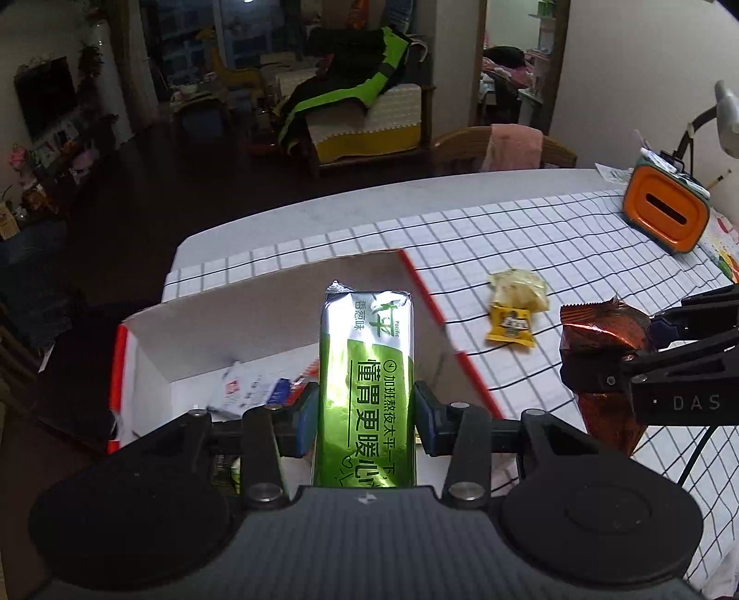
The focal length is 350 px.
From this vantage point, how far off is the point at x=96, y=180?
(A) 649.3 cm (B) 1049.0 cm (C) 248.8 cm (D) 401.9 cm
C
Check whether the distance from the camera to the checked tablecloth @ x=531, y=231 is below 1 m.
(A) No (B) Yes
B
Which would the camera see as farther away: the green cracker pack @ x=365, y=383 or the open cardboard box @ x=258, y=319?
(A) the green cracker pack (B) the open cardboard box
B
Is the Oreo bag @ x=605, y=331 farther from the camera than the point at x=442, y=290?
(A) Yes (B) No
B
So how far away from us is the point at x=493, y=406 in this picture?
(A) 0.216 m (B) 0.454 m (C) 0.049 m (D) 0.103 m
A
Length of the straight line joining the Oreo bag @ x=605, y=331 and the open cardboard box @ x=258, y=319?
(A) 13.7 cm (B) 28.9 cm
B
